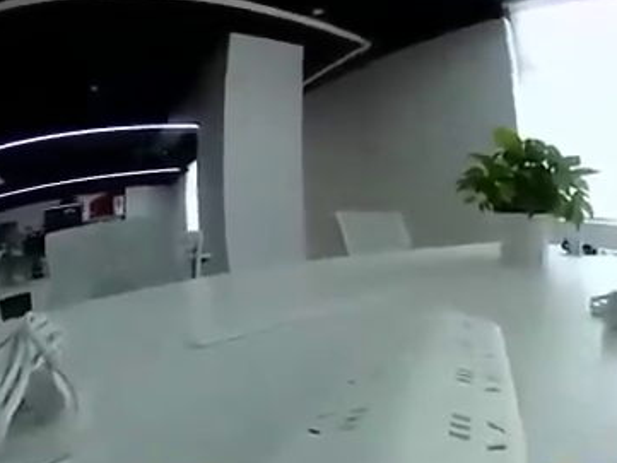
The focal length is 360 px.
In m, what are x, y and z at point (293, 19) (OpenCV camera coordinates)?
(-0.216, -1.827, 2.719)

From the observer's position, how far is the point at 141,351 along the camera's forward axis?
305 mm

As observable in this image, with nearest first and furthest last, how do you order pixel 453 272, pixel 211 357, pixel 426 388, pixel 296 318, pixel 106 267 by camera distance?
1. pixel 426 388
2. pixel 211 357
3. pixel 296 318
4. pixel 453 272
5. pixel 106 267

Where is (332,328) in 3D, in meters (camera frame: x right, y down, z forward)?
(0.022, 0.093, 0.336)

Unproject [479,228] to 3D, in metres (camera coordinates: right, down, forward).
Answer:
(1.220, -0.060, 2.413)

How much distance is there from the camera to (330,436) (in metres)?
0.107

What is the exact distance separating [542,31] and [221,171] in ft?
8.684

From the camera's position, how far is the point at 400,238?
1.679 m

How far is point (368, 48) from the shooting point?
10.588ft

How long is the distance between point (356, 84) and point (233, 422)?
145.55 inches

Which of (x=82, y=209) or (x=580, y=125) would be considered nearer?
(x=580, y=125)

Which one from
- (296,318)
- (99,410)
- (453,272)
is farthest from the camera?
(453,272)

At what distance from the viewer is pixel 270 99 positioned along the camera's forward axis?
297.6 cm

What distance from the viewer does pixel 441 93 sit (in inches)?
105.24

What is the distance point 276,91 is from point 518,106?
1941 mm

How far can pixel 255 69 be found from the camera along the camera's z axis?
9.501ft

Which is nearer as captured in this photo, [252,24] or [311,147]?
[252,24]

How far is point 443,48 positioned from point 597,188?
5.493 feet

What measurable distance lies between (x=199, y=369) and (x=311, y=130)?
402.4 centimetres

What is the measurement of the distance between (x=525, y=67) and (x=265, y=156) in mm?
2121

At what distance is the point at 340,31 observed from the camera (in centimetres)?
292.9

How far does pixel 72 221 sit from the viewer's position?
176.18 inches

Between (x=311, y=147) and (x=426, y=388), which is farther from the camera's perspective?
(x=311, y=147)
